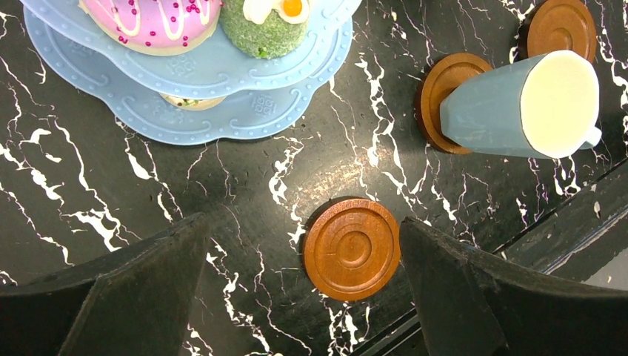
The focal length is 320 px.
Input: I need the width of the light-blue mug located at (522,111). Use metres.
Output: Looks like 0.08 metres.
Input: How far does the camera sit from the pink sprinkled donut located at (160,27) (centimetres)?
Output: Roughly 15 centimetres.
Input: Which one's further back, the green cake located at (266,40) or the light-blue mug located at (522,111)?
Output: The light-blue mug is farther.
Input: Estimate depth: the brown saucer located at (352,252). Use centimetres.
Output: Depth: 34 centimetres.
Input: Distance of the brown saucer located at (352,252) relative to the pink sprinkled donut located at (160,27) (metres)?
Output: Somewhere around 0.27 metres.
